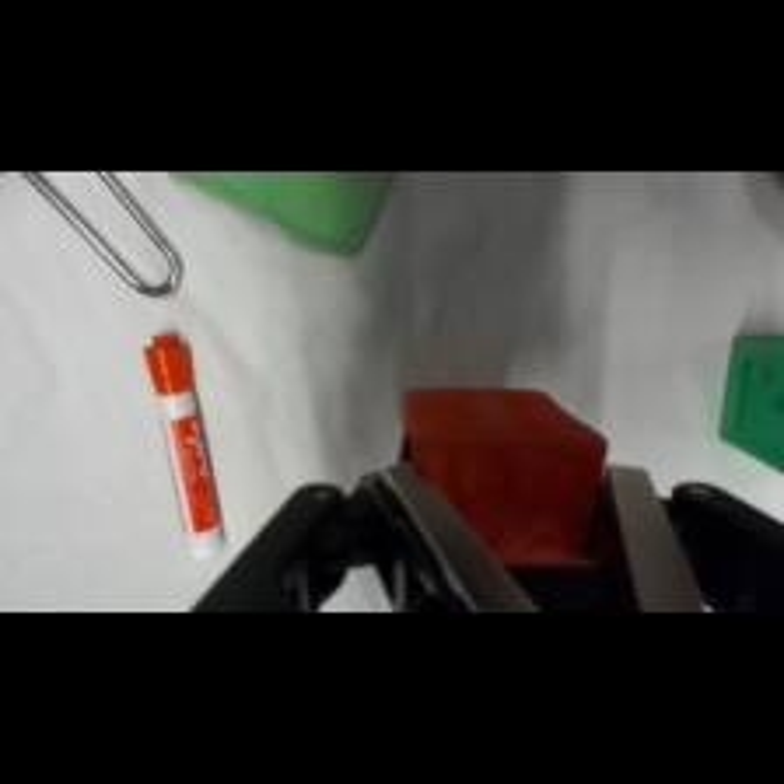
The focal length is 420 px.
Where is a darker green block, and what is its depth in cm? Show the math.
Position in the image: (754, 421)
Edges: (752, 341), (752, 453)
Span in pixels = 453 − 341 = 112 px
Actual span ≈ 5.4 cm
Depth = focal length × actual span ÷ span in pixels = 420 × 5.4 ÷ 112 = 20.2 cm
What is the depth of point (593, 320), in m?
0.209
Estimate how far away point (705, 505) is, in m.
0.100
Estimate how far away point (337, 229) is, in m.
0.183
